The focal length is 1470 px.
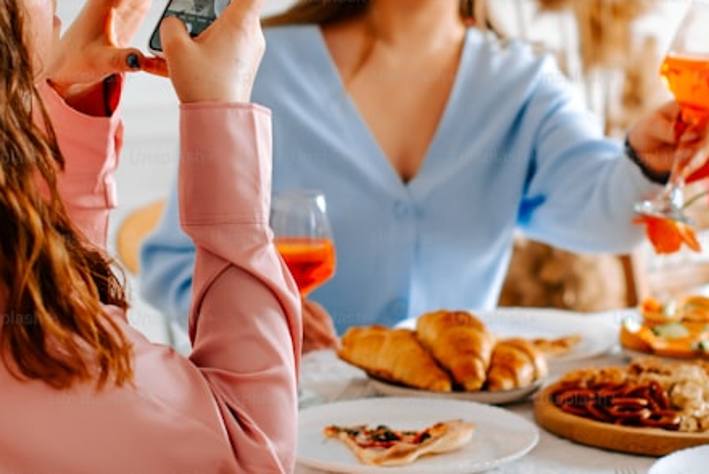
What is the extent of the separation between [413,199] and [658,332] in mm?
740

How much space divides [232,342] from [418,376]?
0.63 m

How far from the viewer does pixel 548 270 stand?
391 centimetres

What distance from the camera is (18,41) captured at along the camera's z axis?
119 centimetres

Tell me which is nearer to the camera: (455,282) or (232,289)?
(232,289)

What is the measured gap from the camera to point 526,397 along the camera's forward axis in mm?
1809

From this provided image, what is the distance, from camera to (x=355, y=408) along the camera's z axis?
5.65 ft

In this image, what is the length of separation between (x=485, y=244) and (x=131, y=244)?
75cm

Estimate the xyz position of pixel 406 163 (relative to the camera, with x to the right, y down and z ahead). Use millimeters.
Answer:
(96, -134, 2689)

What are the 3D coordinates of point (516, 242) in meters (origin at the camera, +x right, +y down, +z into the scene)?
(0.44, 0.02, 3.99)

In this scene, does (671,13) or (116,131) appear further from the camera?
(671,13)

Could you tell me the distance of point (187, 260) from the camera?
237 cm

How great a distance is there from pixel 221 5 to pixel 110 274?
9.9 inches

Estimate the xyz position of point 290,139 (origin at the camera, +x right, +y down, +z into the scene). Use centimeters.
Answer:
(-11, -18, 266)

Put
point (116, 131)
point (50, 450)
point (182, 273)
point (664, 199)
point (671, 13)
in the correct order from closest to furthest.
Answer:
point (50, 450)
point (116, 131)
point (664, 199)
point (182, 273)
point (671, 13)

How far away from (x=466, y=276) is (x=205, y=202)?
1.50 meters

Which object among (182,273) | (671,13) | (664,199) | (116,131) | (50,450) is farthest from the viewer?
(671,13)

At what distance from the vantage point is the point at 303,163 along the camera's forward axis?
2643mm

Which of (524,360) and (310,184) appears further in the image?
(310,184)

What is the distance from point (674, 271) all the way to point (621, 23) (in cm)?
141

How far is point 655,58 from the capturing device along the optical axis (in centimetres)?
406

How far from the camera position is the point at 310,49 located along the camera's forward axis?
270cm

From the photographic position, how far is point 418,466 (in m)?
1.51
